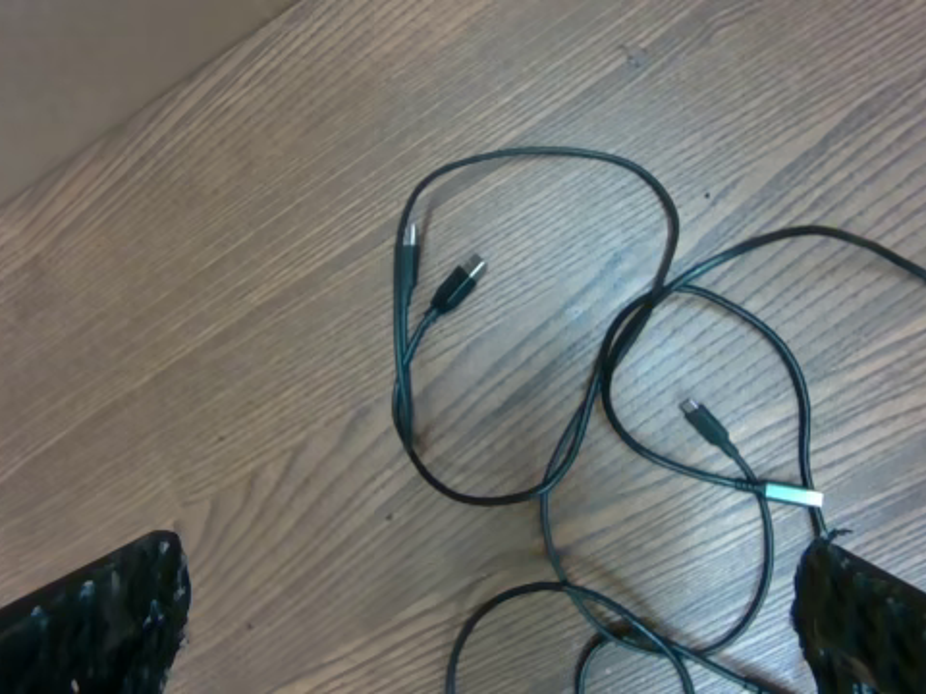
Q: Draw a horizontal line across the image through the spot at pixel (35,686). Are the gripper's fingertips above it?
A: yes
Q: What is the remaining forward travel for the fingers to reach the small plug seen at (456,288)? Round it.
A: around 28cm
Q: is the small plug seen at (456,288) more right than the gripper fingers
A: no
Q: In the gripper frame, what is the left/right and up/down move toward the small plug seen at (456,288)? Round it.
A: 3cm left, 6cm down
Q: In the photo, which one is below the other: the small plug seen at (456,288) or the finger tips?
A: the finger tips
